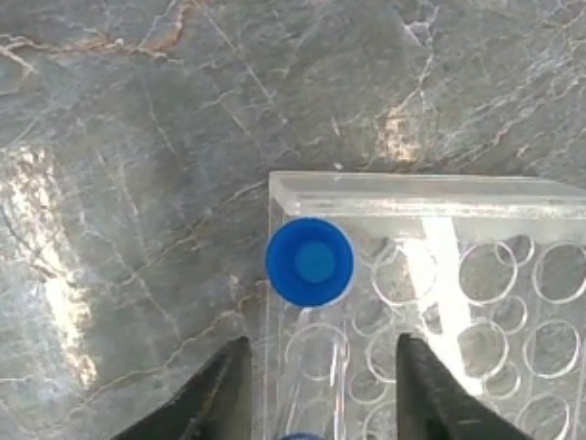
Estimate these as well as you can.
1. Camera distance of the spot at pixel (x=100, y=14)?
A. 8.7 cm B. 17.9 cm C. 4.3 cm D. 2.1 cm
B
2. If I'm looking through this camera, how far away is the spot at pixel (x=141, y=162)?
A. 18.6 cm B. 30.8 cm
A
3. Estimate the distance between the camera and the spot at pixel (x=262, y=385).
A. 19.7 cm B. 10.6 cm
A
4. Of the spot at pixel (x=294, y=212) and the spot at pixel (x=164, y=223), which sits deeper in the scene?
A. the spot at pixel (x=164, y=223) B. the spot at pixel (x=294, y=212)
A
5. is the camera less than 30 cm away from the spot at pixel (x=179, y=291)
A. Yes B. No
A
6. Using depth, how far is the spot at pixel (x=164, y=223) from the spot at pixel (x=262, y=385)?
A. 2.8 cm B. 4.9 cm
B
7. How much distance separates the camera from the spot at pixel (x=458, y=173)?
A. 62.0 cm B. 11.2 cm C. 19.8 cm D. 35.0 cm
C
